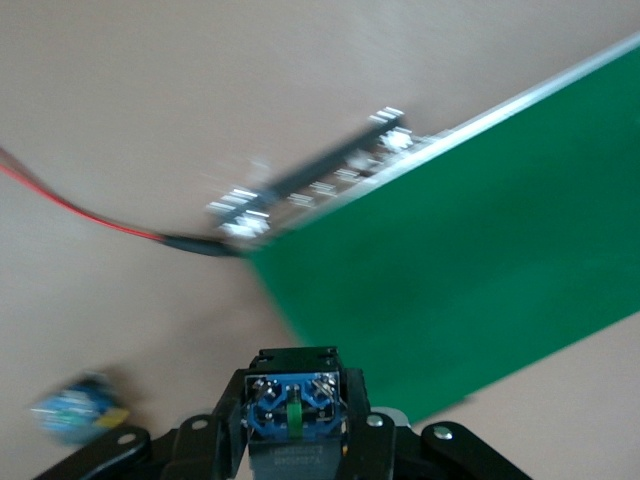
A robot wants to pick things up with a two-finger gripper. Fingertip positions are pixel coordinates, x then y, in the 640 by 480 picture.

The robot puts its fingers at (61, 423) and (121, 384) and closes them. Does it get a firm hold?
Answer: Yes

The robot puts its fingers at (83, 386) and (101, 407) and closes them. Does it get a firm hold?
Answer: No

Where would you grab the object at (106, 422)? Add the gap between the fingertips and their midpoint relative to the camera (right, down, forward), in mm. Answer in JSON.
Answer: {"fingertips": [[57, 356], [118, 439]], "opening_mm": 83, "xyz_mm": [-181, 120, 297]}

